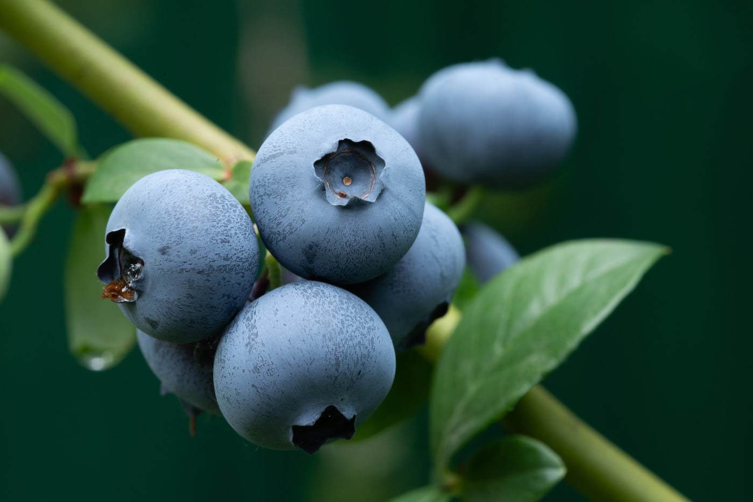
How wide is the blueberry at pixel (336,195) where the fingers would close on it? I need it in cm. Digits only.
1.6
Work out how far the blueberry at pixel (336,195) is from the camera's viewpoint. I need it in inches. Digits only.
3.3
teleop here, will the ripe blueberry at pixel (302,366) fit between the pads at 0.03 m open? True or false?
True.
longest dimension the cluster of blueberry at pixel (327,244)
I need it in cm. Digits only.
4.3
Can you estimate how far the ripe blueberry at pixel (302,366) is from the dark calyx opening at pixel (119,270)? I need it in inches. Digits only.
0.7
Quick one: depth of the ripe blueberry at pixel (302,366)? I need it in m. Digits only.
0.082
